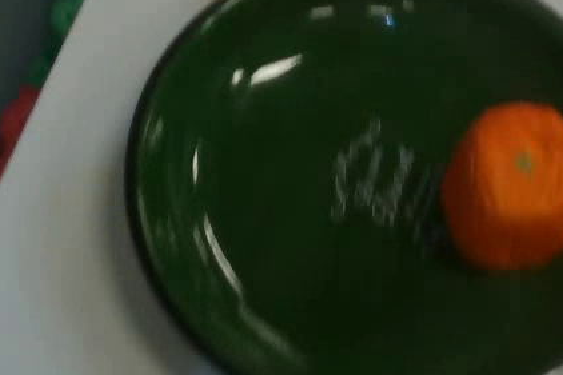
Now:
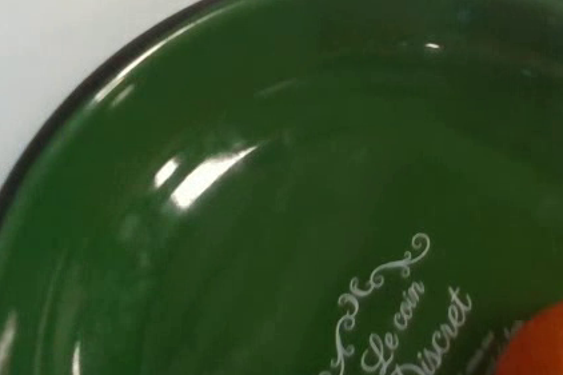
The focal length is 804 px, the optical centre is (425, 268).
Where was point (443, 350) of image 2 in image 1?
[401, 183]
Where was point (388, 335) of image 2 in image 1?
[367, 180]
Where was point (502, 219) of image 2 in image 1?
[421, 101]
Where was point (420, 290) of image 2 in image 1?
[380, 152]
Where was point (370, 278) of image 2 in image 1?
[349, 149]
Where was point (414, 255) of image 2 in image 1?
[372, 130]
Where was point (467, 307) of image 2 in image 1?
[411, 153]
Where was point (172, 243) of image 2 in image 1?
[225, 149]
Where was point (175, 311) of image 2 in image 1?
[237, 187]
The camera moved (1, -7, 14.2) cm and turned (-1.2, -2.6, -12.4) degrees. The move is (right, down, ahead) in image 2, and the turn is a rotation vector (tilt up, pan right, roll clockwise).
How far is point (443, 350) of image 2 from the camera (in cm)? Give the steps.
In image 1: (401, 183)
Lens distortion: small
With the camera's turn undone = (401, 183) rotated by (1.2, 2.6, 12.4) degrees = (458, 167)
Parallax in y = 167 - 350 = -183 px
Pixels from centre = 167 - 268 = -101 px
Depth = (focal length × move down - pixels from centre × move ahead) / parallax = (804 × (-7) - (-101) × 14.2) / (-183) = (-5628 - (-1434.2)) / (-183) = -4193.8 / (-183) = 22.9 cm
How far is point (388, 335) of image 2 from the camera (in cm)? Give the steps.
In image 1: (367, 180)
Lens distortion: small
With the camera's turn undone = (367, 180) rotated by (1.2, 2.6, 12.4) degrees = (425, 157)
Parallax in y = 157 - 335 = -178 px
Pixels from centre = 157 - 268 = -111 px
Depth = (focal length × move down - pixels from centre × move ahead) / parallax = (804 × (-7) - (-111) × 14.2) / (-178) = (-5628 - (-1576.2)) / (-178) = -4051.8 / (-178) = 22.8 cm
